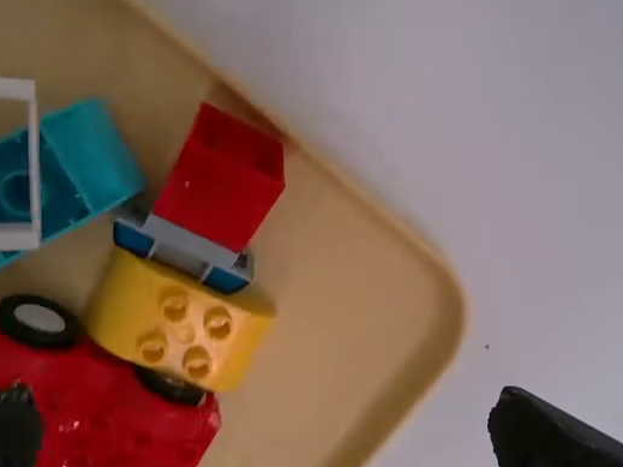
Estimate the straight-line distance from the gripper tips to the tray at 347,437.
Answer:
13.0 centimetres
